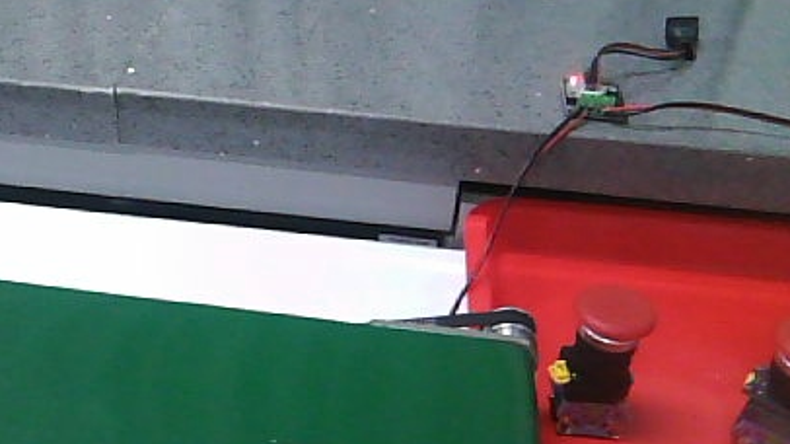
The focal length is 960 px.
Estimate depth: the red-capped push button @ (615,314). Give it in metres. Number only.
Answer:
0.456
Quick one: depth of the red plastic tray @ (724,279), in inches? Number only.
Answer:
23.6
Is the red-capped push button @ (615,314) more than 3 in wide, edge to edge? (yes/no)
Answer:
no
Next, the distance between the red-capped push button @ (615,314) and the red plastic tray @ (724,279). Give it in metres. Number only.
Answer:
0.187
